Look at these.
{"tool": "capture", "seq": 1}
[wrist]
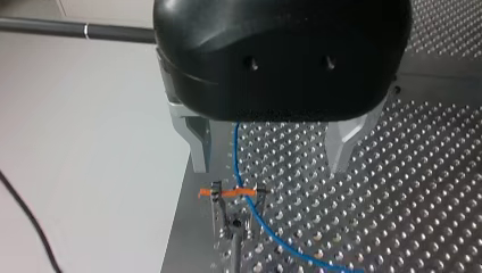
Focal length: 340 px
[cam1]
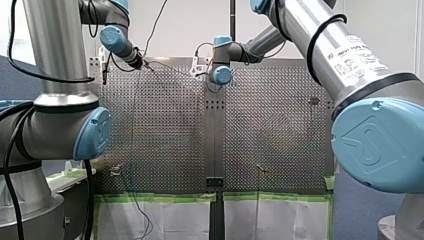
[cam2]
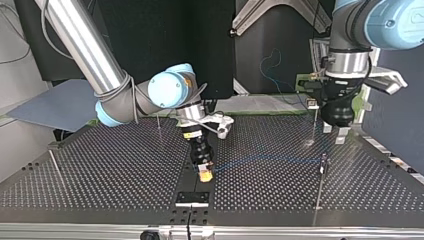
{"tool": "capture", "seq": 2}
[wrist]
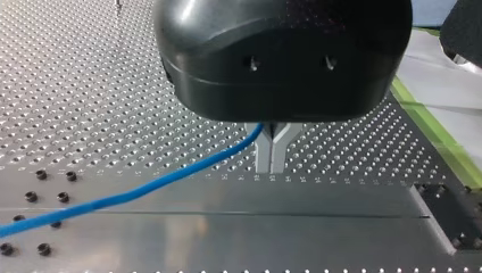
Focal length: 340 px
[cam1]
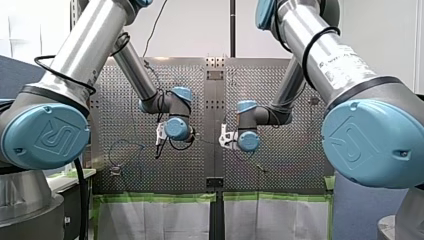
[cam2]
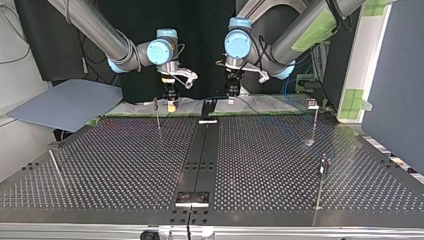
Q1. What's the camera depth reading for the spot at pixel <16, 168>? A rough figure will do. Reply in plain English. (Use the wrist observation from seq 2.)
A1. 15 in from the camera.

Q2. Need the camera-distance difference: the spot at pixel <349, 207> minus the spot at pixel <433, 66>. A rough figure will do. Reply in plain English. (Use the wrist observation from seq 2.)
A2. Just about -16 in.

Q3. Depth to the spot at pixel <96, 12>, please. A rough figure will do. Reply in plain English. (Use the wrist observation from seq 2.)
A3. I'd estimate 28 in.

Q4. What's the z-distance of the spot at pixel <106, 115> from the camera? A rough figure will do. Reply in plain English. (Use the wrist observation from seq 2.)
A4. The camera is 18 in from the spot at pixel <106, 115>.

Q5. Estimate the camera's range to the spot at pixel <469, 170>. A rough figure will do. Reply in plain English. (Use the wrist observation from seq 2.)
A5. The camera is 20 in from the spot at pixel <469, 170>.

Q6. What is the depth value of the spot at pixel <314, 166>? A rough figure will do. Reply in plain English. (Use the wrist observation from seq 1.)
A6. Somewhere near 17 in.

